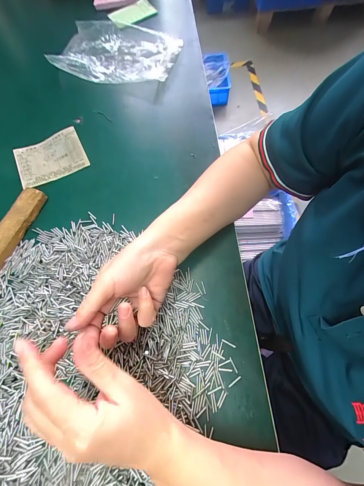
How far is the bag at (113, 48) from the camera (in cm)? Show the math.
Endpoints: (44, 54), (167, 77)
Real size: about 24.6 cm
Size in pixels = sqrt((167 - 44)^2 + (77 - 54)^2) = 125 px
Focal length: about 250 px
Depth = focal length * real size / size in pixels = 250 * 24.6 / 125 = 49.2 cm
